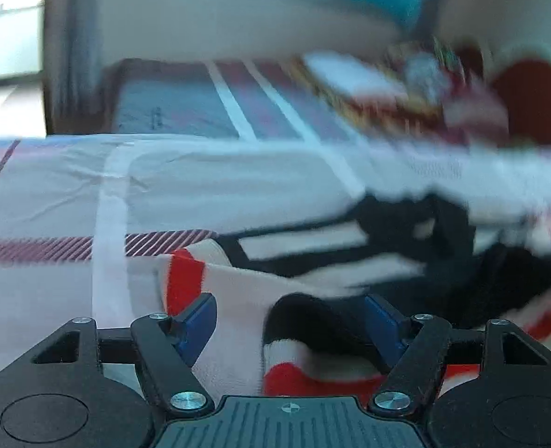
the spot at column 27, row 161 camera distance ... 250 mm
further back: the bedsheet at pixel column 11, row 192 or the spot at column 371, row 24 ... The spot at column 371, row 24
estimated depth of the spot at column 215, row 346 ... 164 mm
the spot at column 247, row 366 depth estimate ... 159 mm
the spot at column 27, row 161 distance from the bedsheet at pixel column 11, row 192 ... 44 mm
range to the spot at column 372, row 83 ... 1254 mm
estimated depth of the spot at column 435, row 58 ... 1517 mm
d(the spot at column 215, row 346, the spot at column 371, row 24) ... 2065 mm
